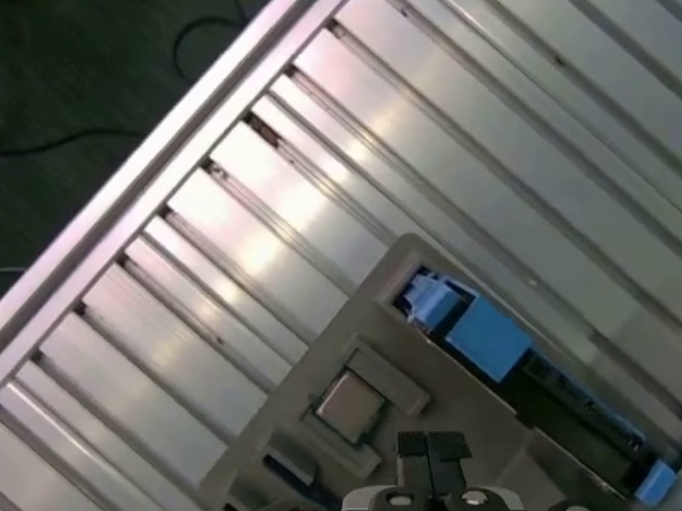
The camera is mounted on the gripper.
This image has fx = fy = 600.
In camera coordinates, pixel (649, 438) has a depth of 37 cm.
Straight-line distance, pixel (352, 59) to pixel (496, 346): 23 cm.
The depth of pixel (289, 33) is 38 cm.
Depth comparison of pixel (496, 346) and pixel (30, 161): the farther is pixel (30, 161).
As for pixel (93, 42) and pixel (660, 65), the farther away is pixel (93, 42).
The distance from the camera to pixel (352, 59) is 38 cm.
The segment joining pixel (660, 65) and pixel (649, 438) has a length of 24 cm.
